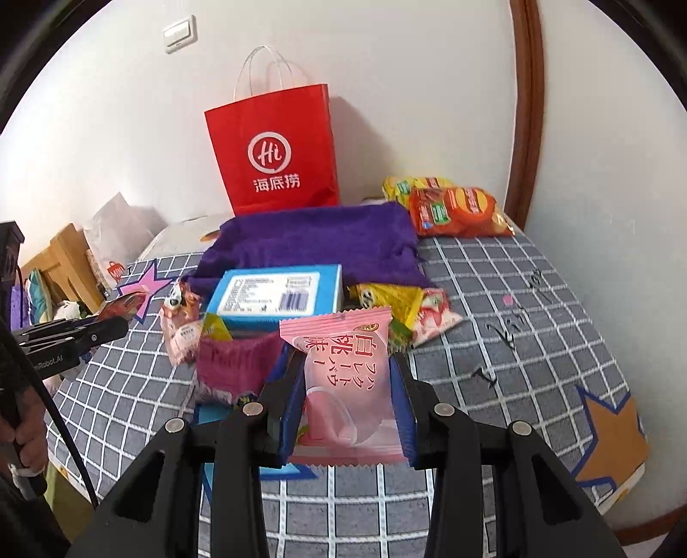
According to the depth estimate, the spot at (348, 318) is 11.8 centimeters from the camera.
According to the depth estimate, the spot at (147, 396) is 24.2 centimeters from the camera.
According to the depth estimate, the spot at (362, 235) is 44.9 centimeters from the camera.
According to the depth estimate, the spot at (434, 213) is 43.0 centimeters from the camera.
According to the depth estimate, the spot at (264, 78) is 40.7 centimeters from the camera.
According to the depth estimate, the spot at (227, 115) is 36.4 centimeters from the camera.
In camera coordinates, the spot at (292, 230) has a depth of 48.3 centimeters.
